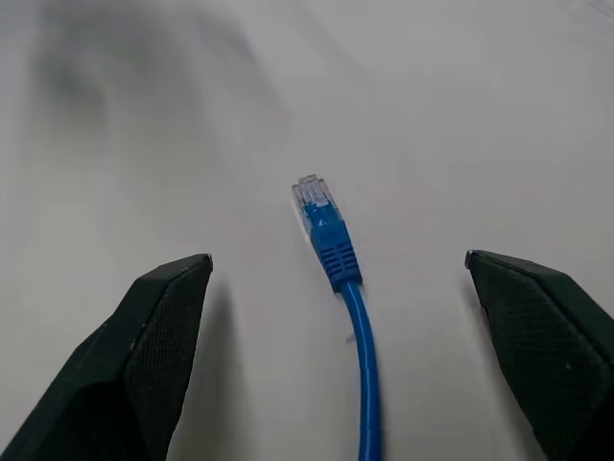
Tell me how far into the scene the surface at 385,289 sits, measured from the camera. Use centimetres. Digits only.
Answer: 11.9
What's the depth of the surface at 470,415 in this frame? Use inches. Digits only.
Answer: 3.7
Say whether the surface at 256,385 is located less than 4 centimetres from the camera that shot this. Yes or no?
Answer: No
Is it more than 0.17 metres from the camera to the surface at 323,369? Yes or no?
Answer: No
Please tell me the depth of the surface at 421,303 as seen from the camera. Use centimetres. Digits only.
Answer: 11.5
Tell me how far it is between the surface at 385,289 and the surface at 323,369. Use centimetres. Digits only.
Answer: 3.2
